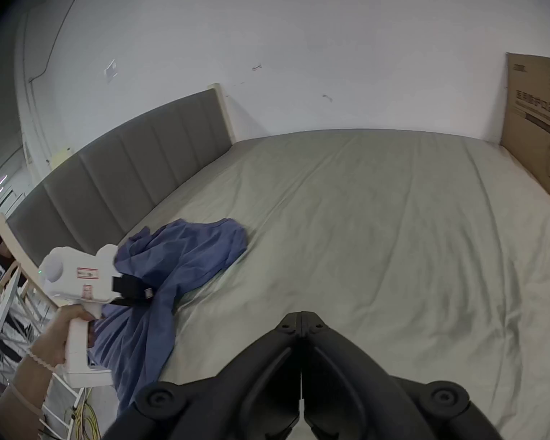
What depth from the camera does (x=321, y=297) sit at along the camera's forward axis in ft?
0.923

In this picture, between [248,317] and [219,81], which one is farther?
[219,81]

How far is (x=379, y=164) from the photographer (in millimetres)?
544

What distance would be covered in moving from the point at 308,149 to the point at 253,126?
0.502 metres

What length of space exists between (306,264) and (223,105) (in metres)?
1.103

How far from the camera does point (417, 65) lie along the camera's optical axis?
57.3 centimetres

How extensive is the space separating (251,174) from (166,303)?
1.631 feet

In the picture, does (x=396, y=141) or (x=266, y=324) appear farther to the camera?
(x=396, y=141)

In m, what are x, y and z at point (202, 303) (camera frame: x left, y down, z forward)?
(0.129, 0.142, 0.326)

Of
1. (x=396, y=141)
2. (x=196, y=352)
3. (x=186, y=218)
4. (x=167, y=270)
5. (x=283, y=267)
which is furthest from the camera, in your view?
(x=396, y=141)

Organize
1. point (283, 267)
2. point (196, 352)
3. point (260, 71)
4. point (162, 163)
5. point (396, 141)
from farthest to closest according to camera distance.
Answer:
point (260, 71) > point (162, 163) > point (396, 141) > point (283, 267) > point (196, 352)

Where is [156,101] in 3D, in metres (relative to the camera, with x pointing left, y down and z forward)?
(0.897, -0.868, 1.205)

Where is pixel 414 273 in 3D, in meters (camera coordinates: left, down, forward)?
(-0.214, 0.081, 0.260)

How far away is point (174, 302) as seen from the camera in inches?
13.29

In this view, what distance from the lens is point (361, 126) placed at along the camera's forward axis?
2.880 ft

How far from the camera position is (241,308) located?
301mm

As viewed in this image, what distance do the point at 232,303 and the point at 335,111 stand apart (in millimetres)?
948

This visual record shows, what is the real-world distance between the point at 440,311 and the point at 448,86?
3.183 ft

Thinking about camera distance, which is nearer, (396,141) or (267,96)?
(396,141)

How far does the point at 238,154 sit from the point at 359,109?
0.617 metres

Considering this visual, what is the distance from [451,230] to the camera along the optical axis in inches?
11.48

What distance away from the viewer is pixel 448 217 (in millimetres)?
320

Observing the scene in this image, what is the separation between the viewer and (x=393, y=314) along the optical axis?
0.740 ft
